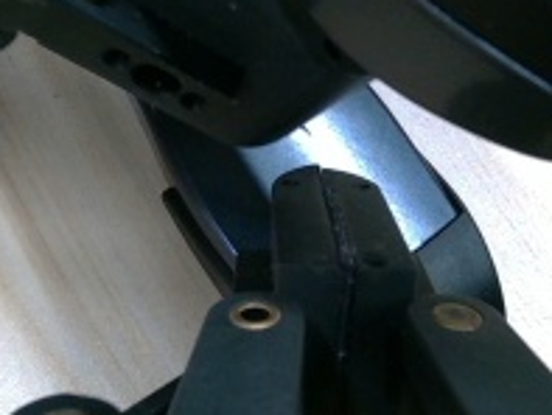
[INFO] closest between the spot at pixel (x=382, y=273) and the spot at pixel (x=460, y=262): spot at pixel (x=382, y=273)
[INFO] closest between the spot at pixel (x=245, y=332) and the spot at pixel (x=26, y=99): spot at pixel (x=245, y=332)
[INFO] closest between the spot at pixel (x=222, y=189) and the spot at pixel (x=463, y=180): spot at pixel (x=222, y=189)
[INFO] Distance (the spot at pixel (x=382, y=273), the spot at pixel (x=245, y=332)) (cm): 1.6
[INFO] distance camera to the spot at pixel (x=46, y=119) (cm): 13.5
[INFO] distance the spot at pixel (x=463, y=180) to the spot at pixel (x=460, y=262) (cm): 3.8
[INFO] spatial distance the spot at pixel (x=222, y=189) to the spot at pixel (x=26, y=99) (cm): 5.5
